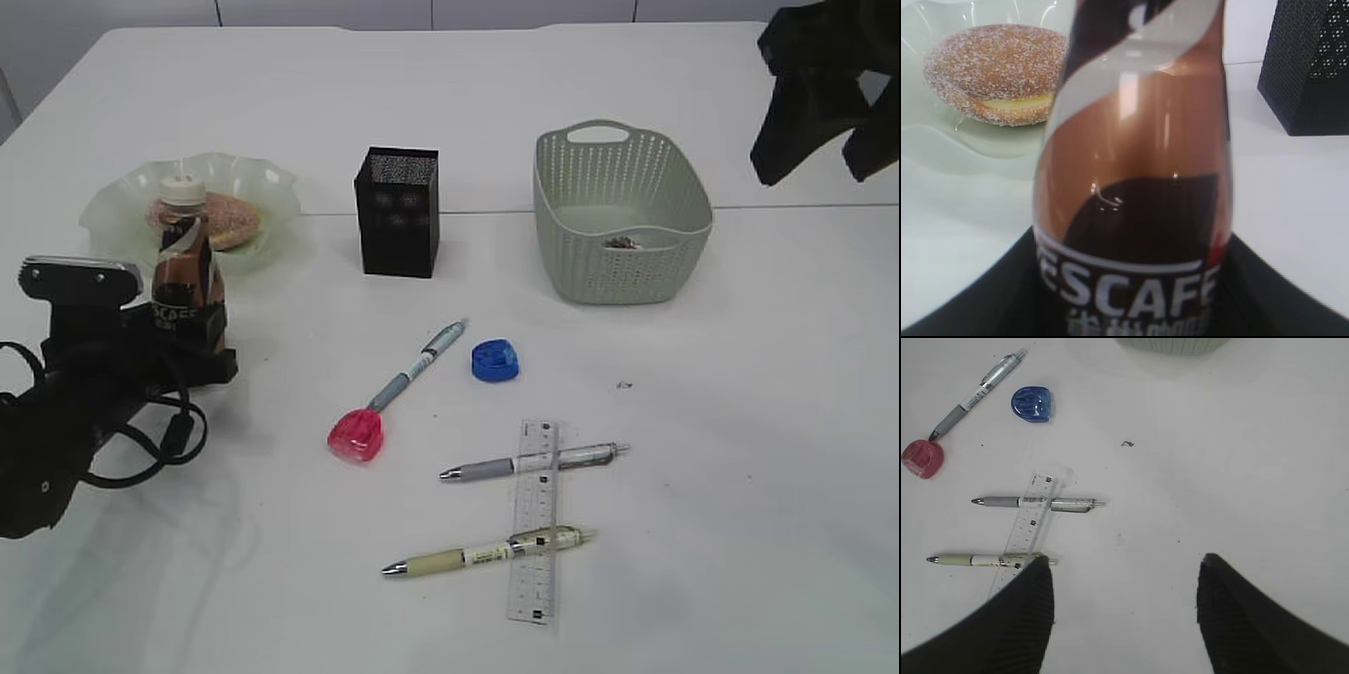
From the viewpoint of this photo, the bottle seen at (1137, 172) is 78mm away.
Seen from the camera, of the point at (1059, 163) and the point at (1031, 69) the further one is the point at (1031, 69).
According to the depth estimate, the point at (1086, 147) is 78mm from the camera.
